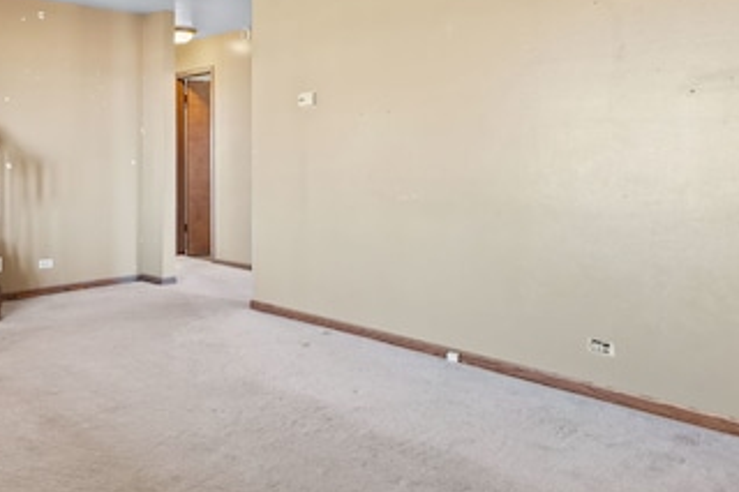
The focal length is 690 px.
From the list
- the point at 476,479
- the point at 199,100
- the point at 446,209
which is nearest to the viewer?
the point at 476,479

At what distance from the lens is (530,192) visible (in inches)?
153

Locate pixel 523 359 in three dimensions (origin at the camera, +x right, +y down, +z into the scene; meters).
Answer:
(0.82, 0.60, 4.00)

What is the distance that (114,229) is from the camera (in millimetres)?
6390

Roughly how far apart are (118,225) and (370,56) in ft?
10.6

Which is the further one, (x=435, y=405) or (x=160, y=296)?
(x=160, y=296)

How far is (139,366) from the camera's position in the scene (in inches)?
154

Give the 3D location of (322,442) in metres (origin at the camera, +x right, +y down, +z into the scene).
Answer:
(-0.21, 0.80, 3.01)

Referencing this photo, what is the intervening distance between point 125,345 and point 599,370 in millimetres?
2750

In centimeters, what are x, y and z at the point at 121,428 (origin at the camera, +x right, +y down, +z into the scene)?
(-109, 78, 302)

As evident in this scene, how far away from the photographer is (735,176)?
3.21m

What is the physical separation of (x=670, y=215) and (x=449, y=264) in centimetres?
130

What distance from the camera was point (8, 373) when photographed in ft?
12.2

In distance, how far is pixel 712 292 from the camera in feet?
10.9

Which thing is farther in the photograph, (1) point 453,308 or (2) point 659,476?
(1) point 453,308

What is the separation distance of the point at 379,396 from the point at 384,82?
2.01 metres

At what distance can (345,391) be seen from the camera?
3679 millimetres

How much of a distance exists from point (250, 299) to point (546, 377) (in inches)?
110

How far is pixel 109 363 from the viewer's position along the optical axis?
394 cm

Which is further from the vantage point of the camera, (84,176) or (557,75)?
(84,176)

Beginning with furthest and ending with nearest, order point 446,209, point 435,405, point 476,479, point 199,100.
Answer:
point 199,100, point 446,209, point 435,405, point 476,479

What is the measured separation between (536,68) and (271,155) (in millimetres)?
2272

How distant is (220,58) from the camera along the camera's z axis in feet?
25.6
